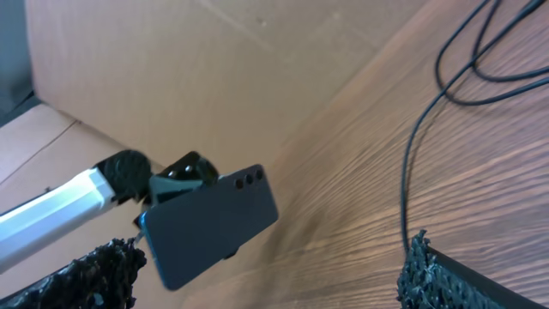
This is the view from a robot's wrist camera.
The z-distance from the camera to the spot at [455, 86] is thirty-two centimetres.
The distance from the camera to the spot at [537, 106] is twenty-three centimetres.
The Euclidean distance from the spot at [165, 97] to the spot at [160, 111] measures seven centimetres.
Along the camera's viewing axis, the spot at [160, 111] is eighty-seven centimetres out.
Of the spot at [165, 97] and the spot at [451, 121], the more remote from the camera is the spot at [165, 97].
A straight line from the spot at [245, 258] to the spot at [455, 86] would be fifty-one centimetres long.
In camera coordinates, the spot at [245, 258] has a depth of sixty-two centimetres.
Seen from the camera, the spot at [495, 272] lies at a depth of nineteen centimetres.
